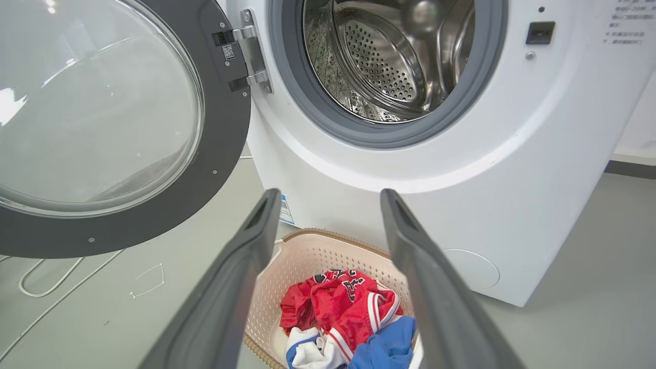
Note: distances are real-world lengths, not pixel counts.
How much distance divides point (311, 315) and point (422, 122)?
0.397 meters

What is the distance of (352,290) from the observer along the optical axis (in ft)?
1.600

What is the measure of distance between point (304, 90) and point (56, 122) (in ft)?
1.175

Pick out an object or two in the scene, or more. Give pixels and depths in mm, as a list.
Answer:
- steel drum [379,61]: 727 mm

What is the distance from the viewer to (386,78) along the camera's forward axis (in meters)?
0.742

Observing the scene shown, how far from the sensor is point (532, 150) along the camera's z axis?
30.2 centimetres

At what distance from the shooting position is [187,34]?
0.370m

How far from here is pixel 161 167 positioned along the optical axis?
16.42 inches

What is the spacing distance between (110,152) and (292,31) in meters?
0.347

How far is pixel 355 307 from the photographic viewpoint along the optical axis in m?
0.412

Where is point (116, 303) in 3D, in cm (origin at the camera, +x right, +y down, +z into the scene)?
(-55.2, 31.9, 64.7)

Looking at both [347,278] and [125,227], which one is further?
[347,278]

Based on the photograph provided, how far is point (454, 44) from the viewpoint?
0.610 metres

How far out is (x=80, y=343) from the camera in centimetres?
56.4

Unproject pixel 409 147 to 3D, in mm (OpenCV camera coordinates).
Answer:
(135, -56, 410)

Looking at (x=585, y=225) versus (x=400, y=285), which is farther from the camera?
(x=585, y=225)

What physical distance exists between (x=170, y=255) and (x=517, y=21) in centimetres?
92.5

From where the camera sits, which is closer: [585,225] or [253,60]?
[253,60]
